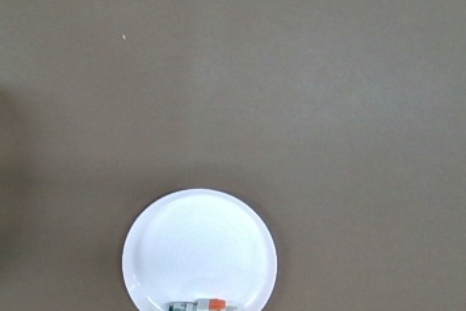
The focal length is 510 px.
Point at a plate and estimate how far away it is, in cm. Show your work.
Pixel: (197, 244)
Opposite edges: (122, 264), (276, 264)
Apparent span = 276 - 122 = 154 px
Real span: about 18.5 cm
Distance from the camera = focal length * real span / apparent span = 510 * 18.5 / 154 = 61.3 cm
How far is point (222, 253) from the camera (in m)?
0.621
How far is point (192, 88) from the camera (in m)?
0.597
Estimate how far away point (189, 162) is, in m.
0.609
